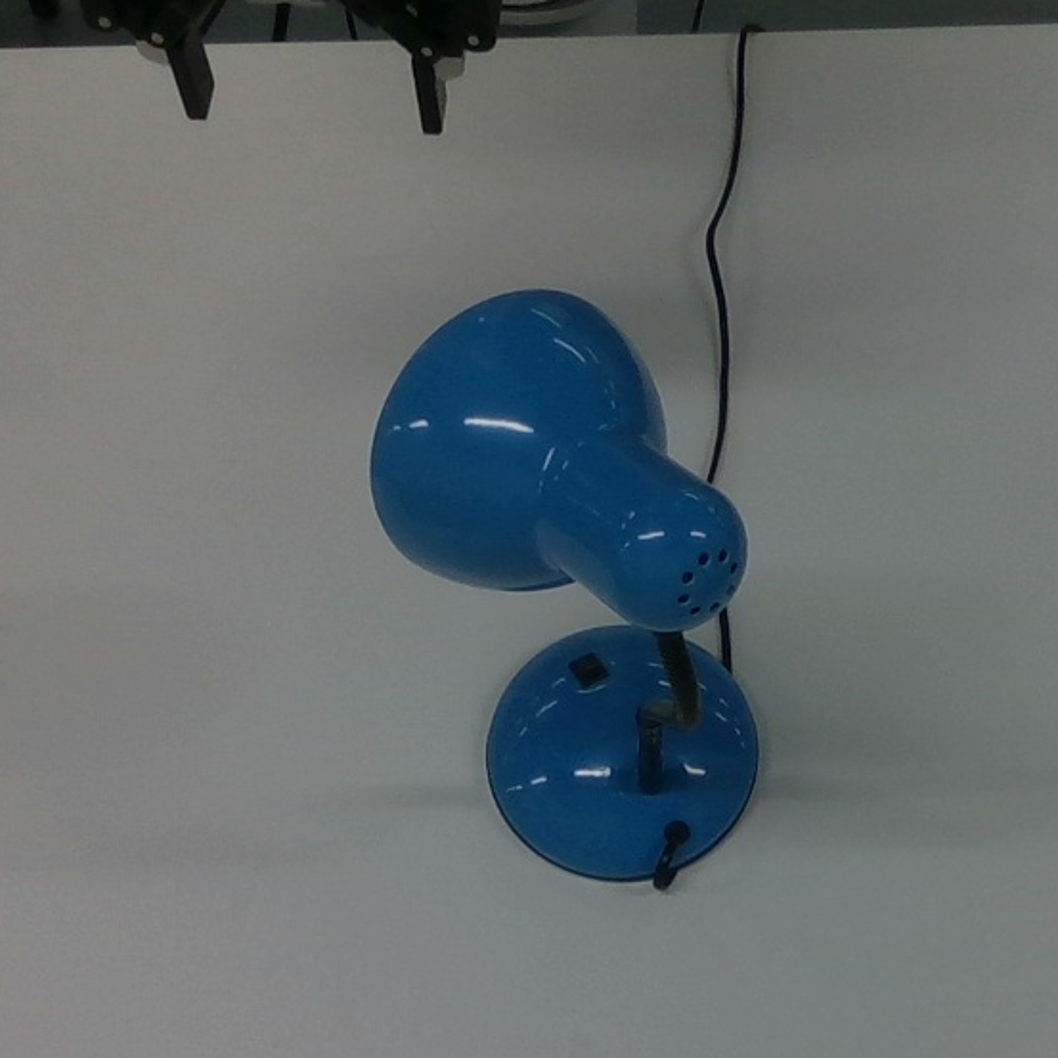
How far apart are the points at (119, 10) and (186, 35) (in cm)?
2.7
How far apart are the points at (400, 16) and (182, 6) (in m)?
0.08
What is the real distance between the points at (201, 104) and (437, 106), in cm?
9.3
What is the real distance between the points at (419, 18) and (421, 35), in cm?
0.6
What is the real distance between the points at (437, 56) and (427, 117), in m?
0.03
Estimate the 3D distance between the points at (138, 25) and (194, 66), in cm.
2.8
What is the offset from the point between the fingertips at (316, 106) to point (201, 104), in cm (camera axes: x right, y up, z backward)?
-4.4, -0.1, 0.7
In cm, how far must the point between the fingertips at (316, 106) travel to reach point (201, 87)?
4.4
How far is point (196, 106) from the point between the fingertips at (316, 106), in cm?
4.6
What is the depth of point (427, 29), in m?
0.62
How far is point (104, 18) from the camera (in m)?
0.62
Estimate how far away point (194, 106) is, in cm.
66.3
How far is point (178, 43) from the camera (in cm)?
63.8
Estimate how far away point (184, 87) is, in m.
0.65
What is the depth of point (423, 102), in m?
0.65
